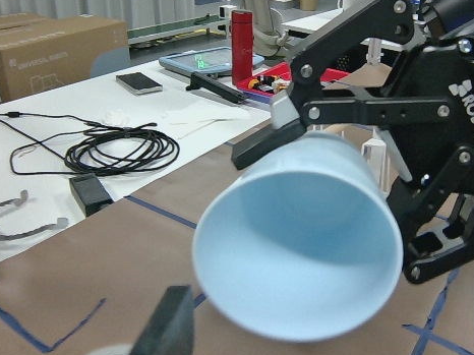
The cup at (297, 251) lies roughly 2.4 inches from the fingertips.
